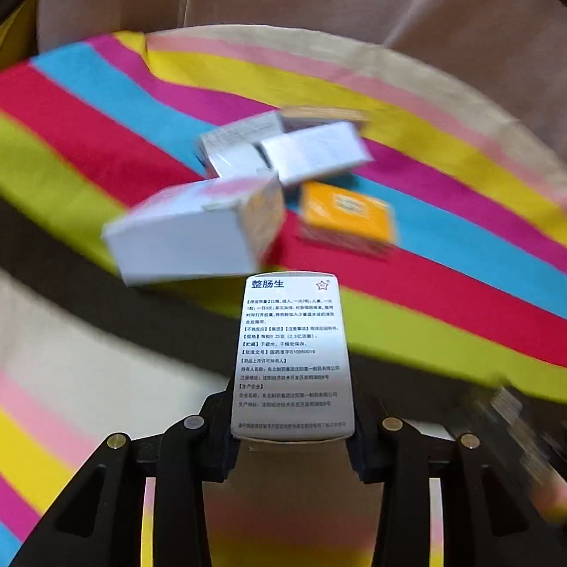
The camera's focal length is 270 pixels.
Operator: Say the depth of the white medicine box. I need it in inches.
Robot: 3.7
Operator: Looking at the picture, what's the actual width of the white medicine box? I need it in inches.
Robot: 1.6
